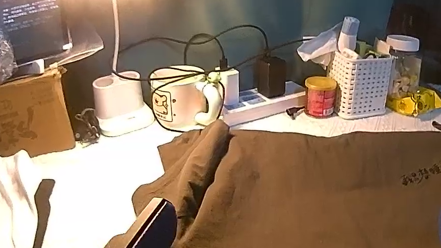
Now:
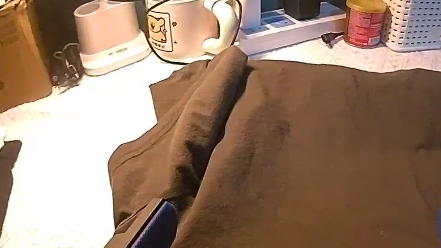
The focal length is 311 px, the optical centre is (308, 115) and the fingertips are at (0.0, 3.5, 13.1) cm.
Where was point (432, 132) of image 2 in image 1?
[365, 176]
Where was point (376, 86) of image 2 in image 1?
[322, 146]
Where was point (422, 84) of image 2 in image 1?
[358, 143]
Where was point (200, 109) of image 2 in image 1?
[197, 162]
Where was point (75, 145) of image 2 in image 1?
[102, 185]
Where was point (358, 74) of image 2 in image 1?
[309, 138]
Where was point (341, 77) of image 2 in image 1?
[297, 140]
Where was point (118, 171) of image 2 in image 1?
[140, 202]
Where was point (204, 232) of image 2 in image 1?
[203, 237]
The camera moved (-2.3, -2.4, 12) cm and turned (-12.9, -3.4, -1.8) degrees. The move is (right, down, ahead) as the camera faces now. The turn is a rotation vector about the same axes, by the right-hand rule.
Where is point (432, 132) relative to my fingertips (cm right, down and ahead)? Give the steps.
Same point in image 1: (365, 176)
Lens distortion: too large to triangulate
Depth ~ 27.9 cm
Right of the camera ~ 11.8 cm
Down from the camera ~ 1.6 cm
Offset = (right, down, depth) - fingertips = (11.8, 1.6, 27.9) - (0.0, 3.5, 13.1) = (11.8, -1.9, 14.8) cm
Between the fingers? no
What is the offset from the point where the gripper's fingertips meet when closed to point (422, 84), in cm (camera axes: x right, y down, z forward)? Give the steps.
Same point in image 1: (358, 143)
Lens distortion: too large to triangulate
Depth ~ 31.1 cm
Right of the camera ~ 12.0 cm
Down from the camera ~ -3.2 cm
Offset = (right, down, depth) - fingertips = (12.0, -3.2, 31.1) - (0.0, 3.5, 13.1) = (12.0, -6.7, 18.0) cm
Between the fingers? no
